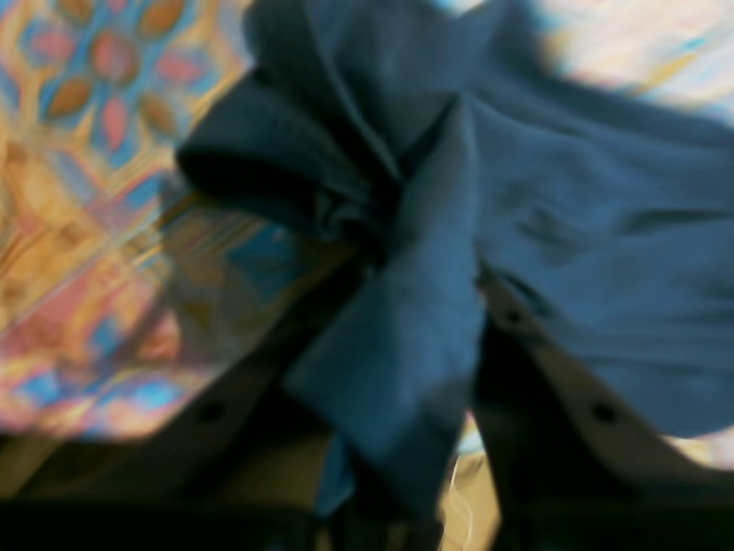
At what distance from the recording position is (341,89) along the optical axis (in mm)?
137

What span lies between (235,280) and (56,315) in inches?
2.92

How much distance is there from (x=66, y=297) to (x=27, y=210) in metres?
0.036

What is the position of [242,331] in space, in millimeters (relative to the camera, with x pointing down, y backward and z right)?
(24, -188, -53)

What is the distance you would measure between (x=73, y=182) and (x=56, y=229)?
20 millimetres

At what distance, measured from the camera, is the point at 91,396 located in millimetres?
195

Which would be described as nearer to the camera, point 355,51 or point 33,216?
point 355,51

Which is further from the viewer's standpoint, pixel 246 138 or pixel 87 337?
pixel 87 337

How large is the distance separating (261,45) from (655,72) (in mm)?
160

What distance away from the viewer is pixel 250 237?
0.178 meters

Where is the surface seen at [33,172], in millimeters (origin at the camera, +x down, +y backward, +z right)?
(-39, -173, -125)

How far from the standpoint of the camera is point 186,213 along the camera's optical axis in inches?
6.96

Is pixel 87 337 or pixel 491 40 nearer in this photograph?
pixel 491 40

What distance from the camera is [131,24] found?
6.27 inches

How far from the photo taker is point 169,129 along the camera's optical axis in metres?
0.168

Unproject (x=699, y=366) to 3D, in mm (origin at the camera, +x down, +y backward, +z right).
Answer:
(43, -177, 157)

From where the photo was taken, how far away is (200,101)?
0.164 meters

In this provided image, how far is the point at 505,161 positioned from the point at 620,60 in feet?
0.235

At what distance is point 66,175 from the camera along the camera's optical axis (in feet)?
0.568

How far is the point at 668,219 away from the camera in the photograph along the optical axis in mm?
162

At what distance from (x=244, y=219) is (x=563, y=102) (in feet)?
0.440
